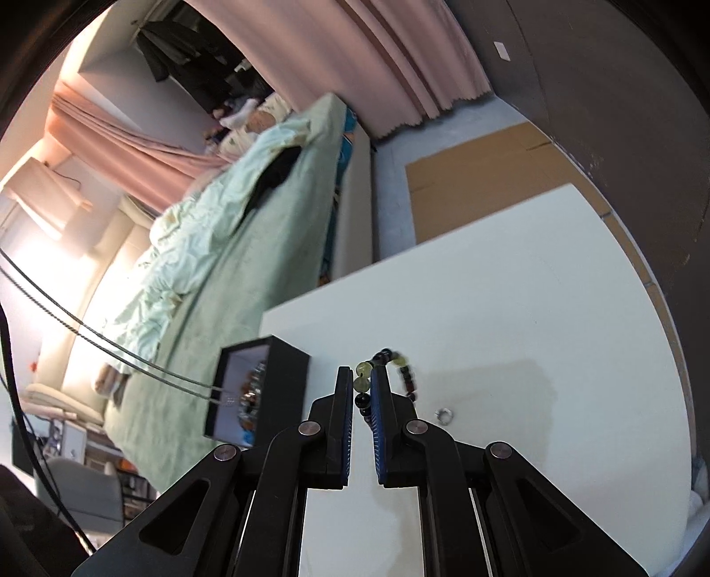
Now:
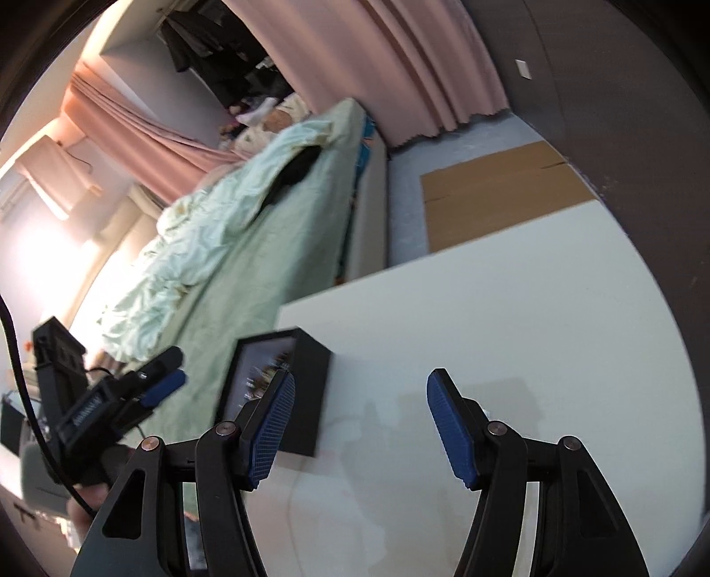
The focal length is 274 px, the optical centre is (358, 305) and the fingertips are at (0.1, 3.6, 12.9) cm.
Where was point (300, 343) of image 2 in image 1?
[273, 350]
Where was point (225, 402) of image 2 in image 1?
[215, 409]
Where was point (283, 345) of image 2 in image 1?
[260, 353]
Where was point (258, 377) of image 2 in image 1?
[245, 383]
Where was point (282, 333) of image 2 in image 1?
[260, 340]
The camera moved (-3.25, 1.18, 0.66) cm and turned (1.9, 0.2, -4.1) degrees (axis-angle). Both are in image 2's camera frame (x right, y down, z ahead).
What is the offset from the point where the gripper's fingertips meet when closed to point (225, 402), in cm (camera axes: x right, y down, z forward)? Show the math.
In image 1: (215, 409)
Lens distortion: too large to triangulate
Depth ≈ 26.4 cm
Right of the camera ≈ -14.7 cm
Down from the camera ≈ 10.8 cm
Offset = (right, down, depth) − fingertips = (-14.7, 10.8, 26.4) − (0.1, 3.6, 12.9) = (-14.8, 7.2, 13.5) cm
Between the fingers? no
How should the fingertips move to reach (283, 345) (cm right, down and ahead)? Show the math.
In image 1: (260, 353)
Lens distortion: too large to triangulate
Depth ≈ 28.4 cm
Right of the camera ≈ -8.1 cm
Down from the camera ≈ 4.3 cm
Offset = (right, down, depth) − fingertips = (-8.1, 4.3, 28.4) − (0.1, 3.6, 12.9) = (-8.2, 0.7, 15.5) cm
Between the fingers? no
